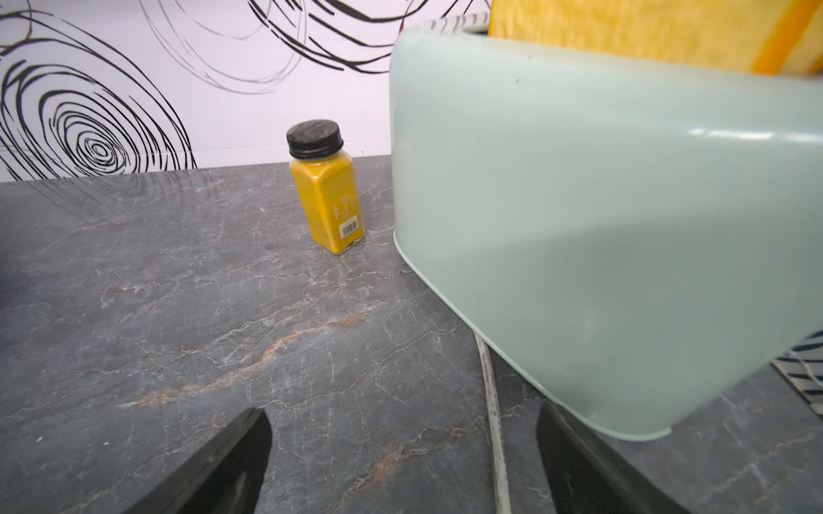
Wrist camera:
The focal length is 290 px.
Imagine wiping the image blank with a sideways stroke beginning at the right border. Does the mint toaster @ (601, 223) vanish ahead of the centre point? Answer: Yes
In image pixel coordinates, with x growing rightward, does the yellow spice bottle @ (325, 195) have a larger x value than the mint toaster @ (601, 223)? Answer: No
